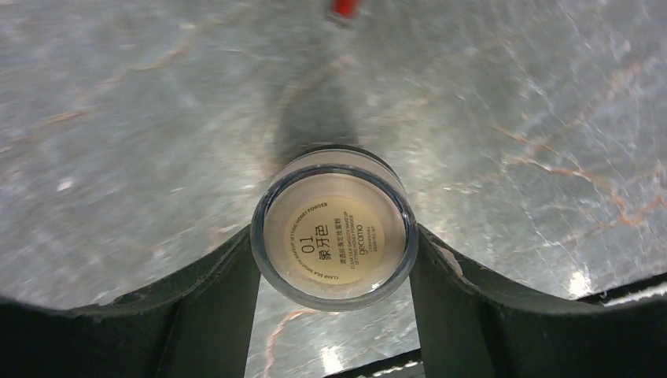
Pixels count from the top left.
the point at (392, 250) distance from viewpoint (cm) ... 12
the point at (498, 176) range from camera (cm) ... 18
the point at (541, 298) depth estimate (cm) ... 7
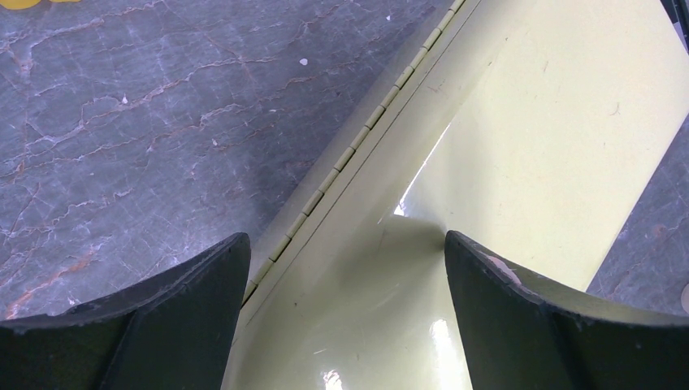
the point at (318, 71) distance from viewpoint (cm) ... 33
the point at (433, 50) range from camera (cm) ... 16
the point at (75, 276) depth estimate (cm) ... 29
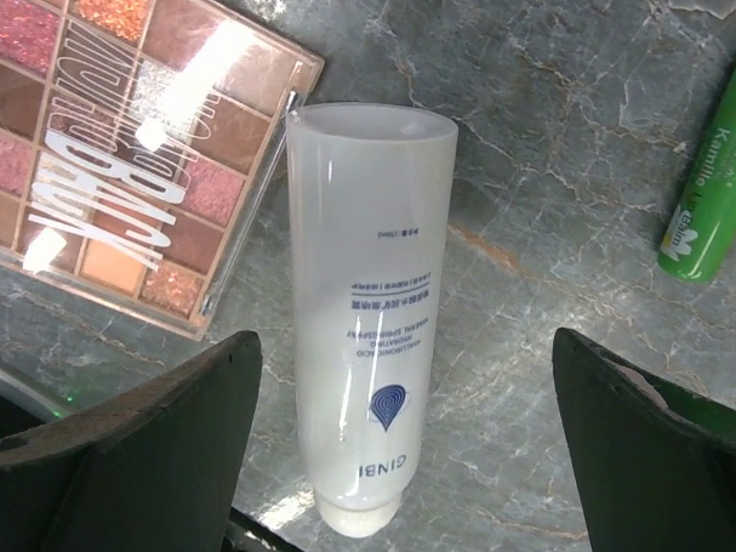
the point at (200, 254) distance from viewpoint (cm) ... 17
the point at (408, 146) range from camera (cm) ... 12
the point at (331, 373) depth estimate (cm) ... 15
